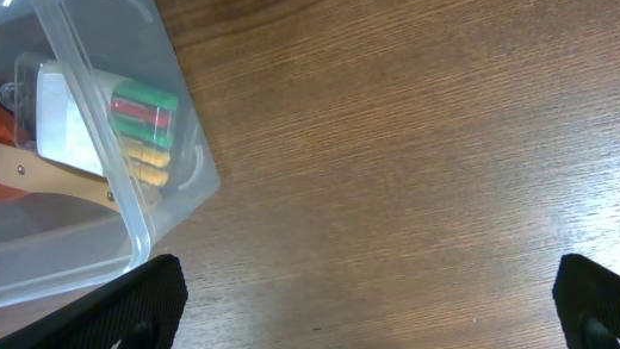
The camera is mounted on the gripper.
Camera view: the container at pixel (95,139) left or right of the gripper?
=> left
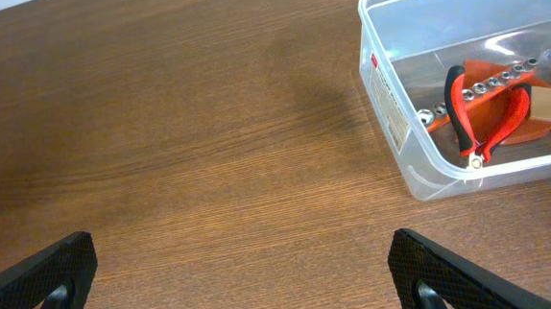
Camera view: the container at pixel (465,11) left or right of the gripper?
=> right
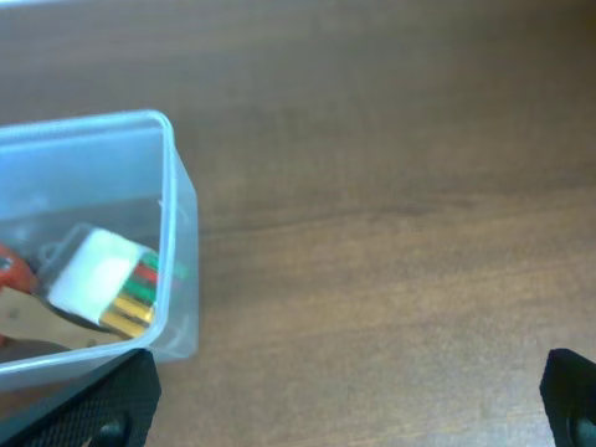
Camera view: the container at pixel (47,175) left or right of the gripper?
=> left
